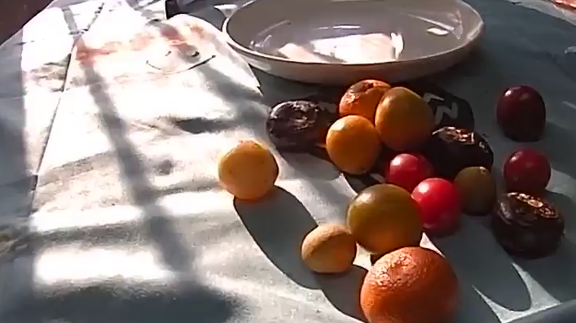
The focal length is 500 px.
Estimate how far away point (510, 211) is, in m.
0.252
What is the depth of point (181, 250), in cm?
28.2
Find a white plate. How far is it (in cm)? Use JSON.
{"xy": [325, 31], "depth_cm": 51.3}
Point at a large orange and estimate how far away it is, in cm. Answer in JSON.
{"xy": [402, 119], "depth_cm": 30.4}
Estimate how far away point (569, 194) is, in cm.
29.0
